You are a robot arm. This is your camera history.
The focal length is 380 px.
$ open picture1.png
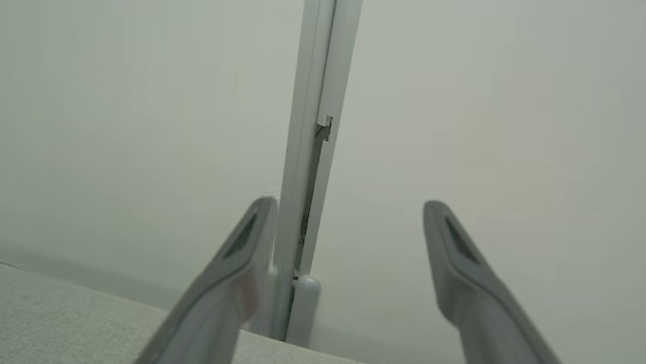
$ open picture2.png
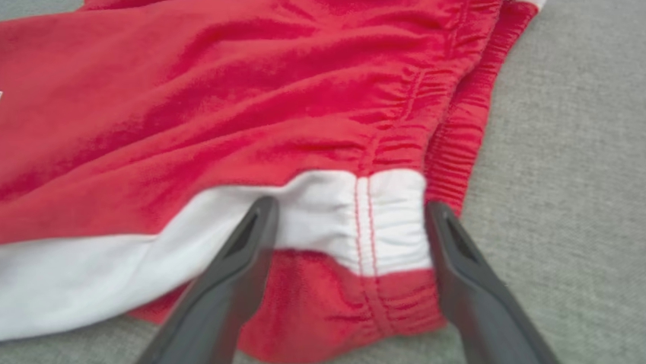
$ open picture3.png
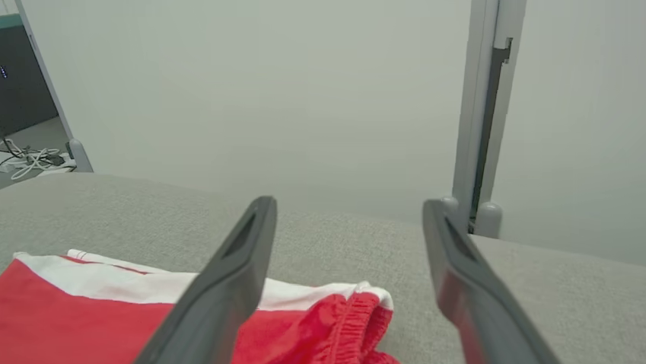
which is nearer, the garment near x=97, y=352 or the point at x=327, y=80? The garment near x=97, y=352 is closer.
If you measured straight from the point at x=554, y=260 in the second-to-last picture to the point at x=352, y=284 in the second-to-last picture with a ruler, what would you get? About 5.9 centimeters.
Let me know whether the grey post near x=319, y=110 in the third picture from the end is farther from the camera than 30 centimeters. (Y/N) Y
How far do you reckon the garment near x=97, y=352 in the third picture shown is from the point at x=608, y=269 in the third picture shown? Around 37.4 centimeters.
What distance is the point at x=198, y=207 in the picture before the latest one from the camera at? Estimated at 10.9 centimeters.
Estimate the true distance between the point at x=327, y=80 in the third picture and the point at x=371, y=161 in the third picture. ~15.5 centimeters
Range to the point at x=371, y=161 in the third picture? Approximately 64.2 centimeters.
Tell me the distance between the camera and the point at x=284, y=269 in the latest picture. About 30.2 centimeters from the camera.
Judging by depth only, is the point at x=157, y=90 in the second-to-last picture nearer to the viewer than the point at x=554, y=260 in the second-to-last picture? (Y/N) N
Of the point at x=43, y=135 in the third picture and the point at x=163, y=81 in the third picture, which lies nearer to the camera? The point at x=163, y=81 in the third picture is closer to the camera.
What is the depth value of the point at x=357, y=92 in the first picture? 45.4 centimeters from the camera.
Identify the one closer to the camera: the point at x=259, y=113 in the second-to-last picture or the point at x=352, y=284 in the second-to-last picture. The point at x=352, y=284 in the second-to-last picture is closest.
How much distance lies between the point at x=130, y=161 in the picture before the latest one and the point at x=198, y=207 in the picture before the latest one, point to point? Looks like 3.9 centimeters.
